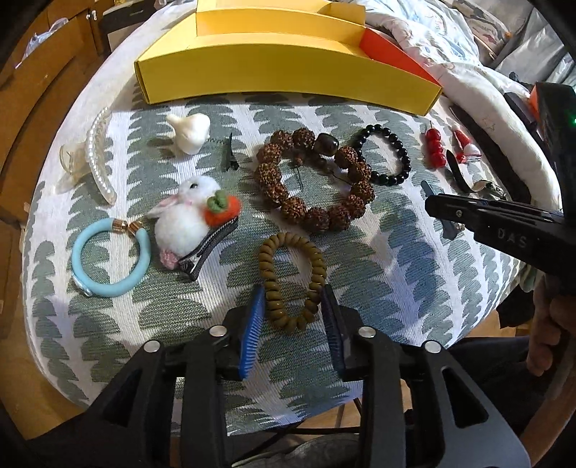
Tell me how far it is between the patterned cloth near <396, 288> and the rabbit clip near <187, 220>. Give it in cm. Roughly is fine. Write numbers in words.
Sixteen centimetres.
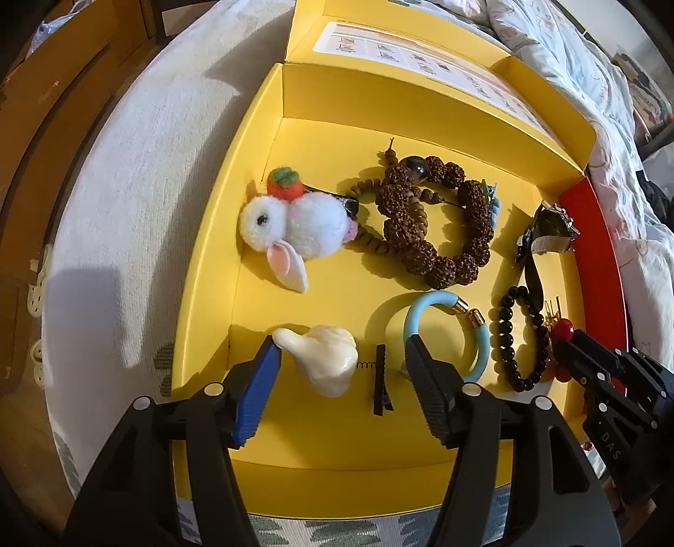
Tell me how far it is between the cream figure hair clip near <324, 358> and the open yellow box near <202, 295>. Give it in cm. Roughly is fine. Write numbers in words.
Six centimetres.
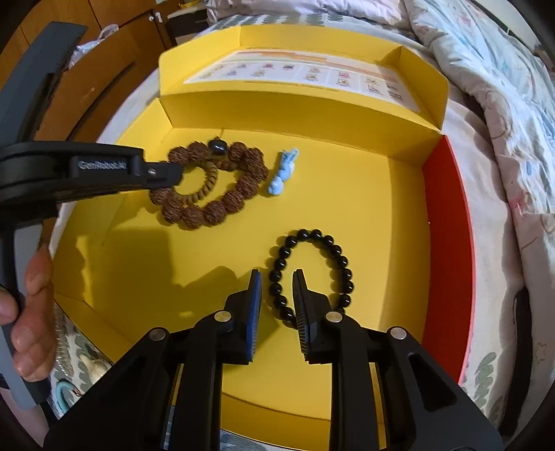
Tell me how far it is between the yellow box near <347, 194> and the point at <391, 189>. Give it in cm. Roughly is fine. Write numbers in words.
Five centimetres.
